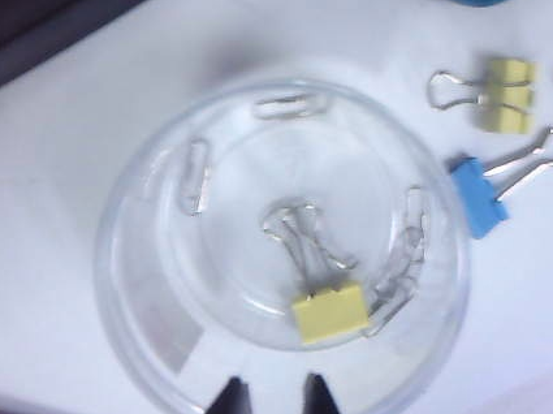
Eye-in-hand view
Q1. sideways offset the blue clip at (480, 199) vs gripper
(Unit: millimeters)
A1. 58 millimetres right, more or less.

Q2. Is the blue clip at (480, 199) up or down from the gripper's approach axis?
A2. It's down in the gripper's frame.

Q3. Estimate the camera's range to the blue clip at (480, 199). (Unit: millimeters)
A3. Its depth is about 207 millimetres.

